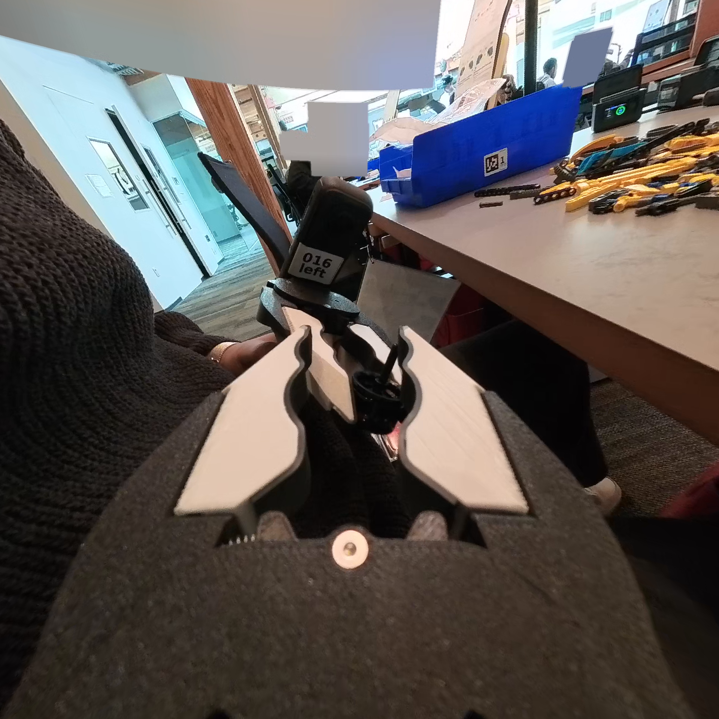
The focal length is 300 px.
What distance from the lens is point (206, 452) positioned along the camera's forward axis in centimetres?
7.4

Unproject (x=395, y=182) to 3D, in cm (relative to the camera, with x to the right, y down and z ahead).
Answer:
(6.7, -33.0, 56.1)

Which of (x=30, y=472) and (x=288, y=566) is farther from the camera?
(x=30, y=472)

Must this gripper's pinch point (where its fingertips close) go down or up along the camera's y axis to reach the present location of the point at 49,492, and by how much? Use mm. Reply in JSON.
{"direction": "down", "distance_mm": 63}

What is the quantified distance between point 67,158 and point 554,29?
602.0cm

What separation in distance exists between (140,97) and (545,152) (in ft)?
22.422

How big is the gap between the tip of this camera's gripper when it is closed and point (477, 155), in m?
0.497

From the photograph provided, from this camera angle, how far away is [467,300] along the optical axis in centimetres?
96.8

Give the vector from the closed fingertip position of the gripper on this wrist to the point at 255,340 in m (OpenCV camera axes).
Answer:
(-0.090, -0.002, 0.110)

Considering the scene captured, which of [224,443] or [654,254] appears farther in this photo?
[654,254]

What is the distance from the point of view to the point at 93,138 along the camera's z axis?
11.704ft

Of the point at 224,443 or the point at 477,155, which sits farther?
the point at 477,155

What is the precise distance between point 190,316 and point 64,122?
2324 mm

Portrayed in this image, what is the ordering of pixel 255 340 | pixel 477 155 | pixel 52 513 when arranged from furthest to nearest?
pixel 477 155
pixel 255 340
pixel 52 513

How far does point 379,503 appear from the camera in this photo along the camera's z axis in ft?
0.566

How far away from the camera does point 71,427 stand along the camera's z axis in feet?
0.416

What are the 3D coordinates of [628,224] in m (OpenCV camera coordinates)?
(0.199, -0.100, 0.224)

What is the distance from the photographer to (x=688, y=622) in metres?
0.138

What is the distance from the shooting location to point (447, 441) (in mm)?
77

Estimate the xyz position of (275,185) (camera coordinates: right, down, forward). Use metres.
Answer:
(-0.637, -1.321, 2.296)

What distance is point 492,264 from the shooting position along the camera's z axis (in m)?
0.239

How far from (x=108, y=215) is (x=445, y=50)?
4.467 meters

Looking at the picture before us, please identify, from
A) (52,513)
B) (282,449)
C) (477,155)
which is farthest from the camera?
(477,155)

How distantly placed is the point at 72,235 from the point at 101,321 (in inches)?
1.66

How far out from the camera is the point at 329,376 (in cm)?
15.4

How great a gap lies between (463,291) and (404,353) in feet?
2.948

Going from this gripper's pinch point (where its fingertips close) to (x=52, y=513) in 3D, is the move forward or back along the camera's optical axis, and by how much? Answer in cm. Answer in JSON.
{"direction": "back", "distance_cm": 4.5}
